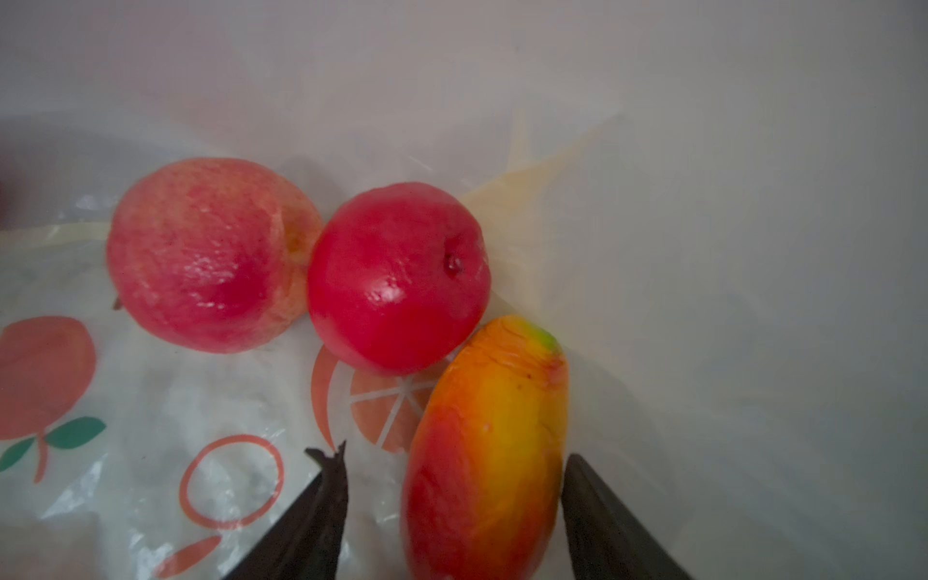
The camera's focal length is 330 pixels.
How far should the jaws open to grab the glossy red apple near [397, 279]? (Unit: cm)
About 6.0 centimetres across.
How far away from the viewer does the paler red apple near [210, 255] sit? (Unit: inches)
Close to 3.7 inches.
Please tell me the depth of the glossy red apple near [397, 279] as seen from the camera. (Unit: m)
The glossy red apple near [397, 279] sits about 0.095 metres away.
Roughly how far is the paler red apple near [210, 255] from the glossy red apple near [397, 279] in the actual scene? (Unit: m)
0.054 metres or so.
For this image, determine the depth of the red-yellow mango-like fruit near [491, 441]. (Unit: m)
Looks like 0.086 metres.
